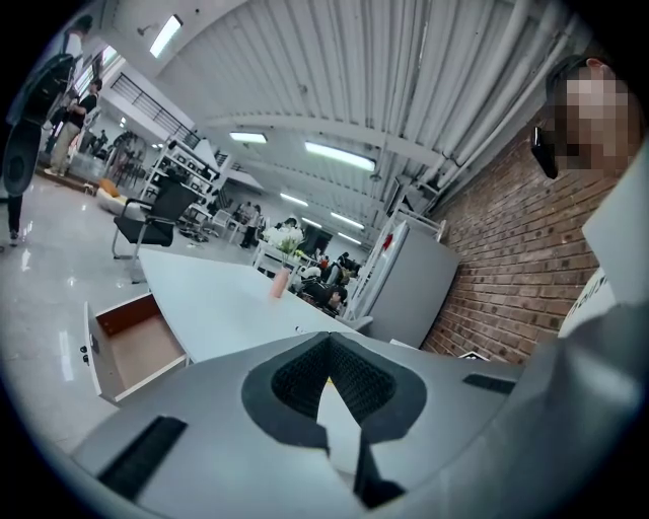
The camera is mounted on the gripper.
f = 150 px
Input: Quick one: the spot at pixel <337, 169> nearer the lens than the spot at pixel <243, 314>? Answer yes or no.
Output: no
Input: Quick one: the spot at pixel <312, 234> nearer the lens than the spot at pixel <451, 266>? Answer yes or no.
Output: no
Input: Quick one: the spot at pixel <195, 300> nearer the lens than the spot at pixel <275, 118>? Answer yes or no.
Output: yes
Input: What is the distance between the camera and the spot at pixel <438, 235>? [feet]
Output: 5
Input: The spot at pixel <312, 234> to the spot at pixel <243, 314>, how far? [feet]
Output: 16
